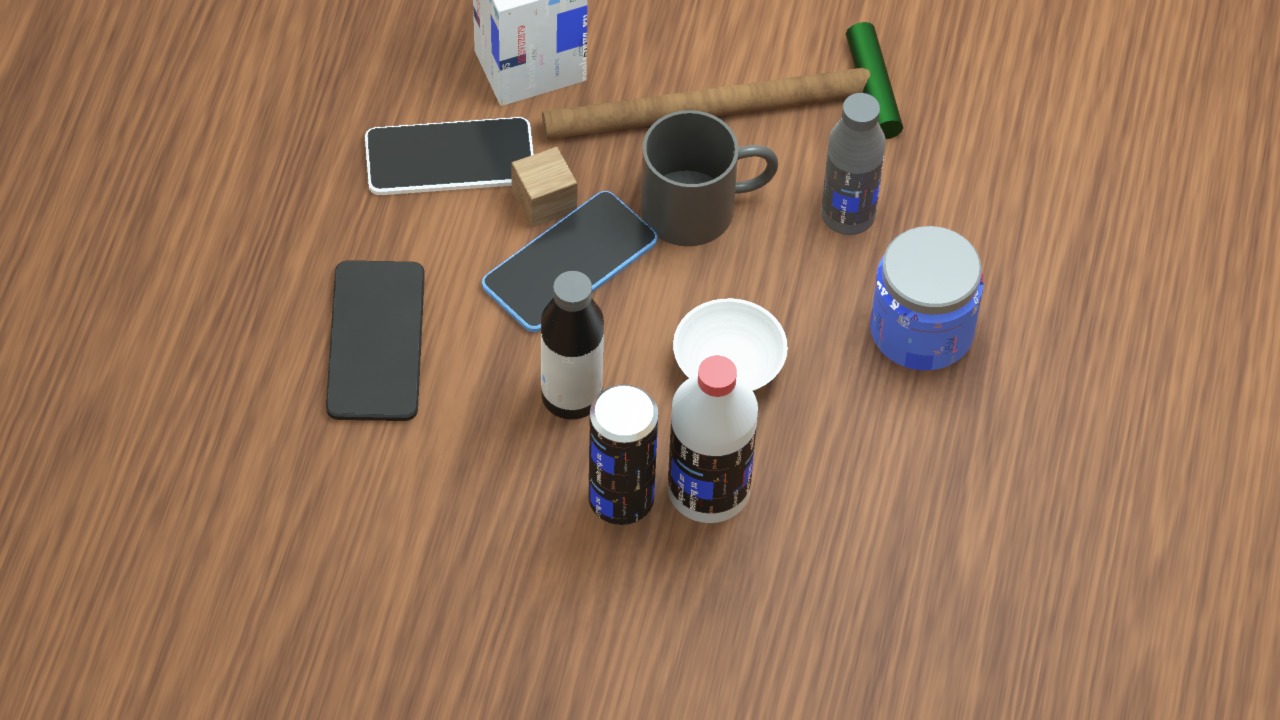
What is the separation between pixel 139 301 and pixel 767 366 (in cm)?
52.7

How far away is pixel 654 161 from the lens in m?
2.918

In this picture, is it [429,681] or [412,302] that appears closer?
[429,681]

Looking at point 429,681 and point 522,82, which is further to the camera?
point 522,82

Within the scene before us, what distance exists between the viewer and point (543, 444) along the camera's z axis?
2801 mm

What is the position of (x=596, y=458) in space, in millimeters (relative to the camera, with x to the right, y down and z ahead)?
(-34, 77, 2690)

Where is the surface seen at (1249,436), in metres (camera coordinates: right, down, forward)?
(0.500, 0.063, 2.820)

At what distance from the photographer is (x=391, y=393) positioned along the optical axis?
2.815 meters

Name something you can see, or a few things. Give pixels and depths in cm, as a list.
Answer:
- phone [569,246]: 290.0 cm

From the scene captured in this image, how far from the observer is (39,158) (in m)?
2.949

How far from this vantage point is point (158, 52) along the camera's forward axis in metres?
3.015

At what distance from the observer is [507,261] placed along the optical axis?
2890 mm

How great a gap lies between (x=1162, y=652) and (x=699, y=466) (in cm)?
39.4

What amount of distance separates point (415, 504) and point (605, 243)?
29.6 cm

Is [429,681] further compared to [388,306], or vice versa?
[388,306]

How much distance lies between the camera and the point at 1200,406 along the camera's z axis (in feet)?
9.303

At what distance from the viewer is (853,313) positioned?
287.9 centimetres

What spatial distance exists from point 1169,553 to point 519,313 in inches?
22.41
